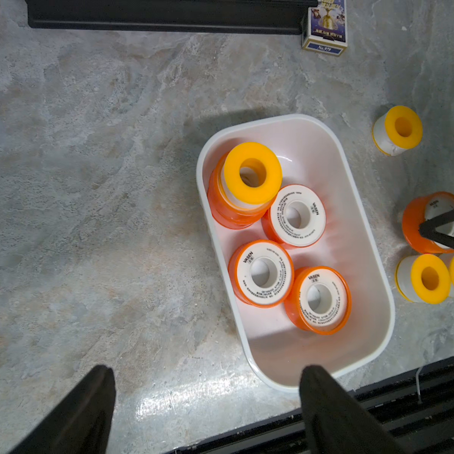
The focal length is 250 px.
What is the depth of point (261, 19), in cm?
33.9
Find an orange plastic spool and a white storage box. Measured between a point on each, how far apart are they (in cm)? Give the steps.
Orange plastic spool: at (319, 284), depth ≈ 29.1 cm
White storage box: at (281, 349), depth ≈ 28.5 cm
Gap across the image ≈ 8.0 cm
Depth gap = 29.1 - 28.5 = 0.6 cm
Distance = sqrt(gap across the image^2 + depth gap^2) = sqrt(8.0^2 + 0.6^2) = 8.0 cm
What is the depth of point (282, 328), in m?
0.30
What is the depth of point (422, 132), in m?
0.37
